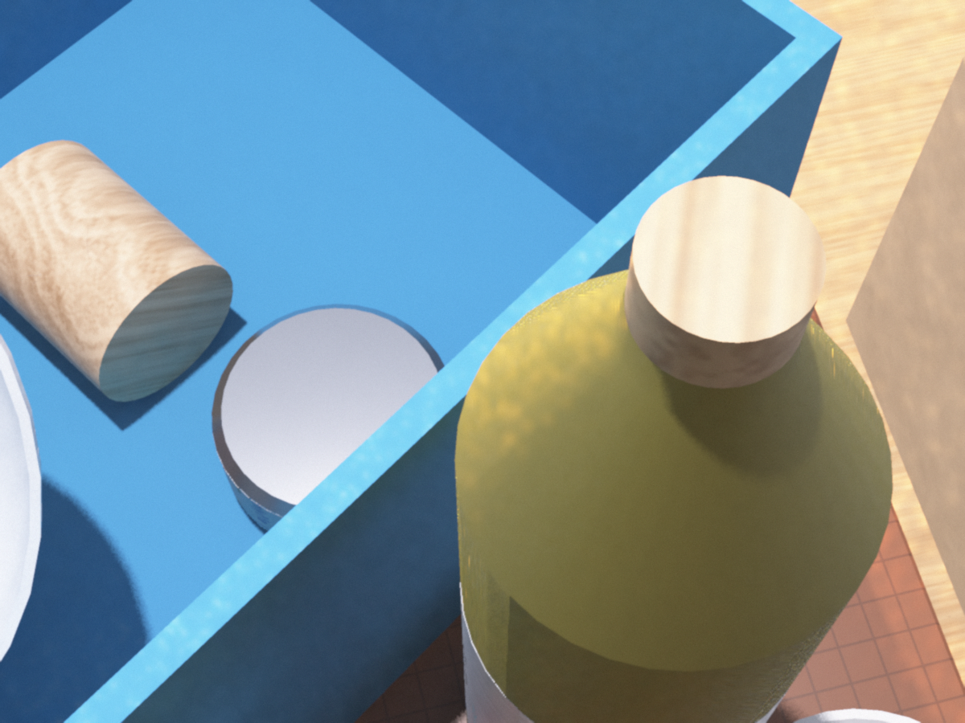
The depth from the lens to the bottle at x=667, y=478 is 26 cm.
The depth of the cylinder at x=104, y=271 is 52 cm.
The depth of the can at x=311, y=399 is 53 cm.
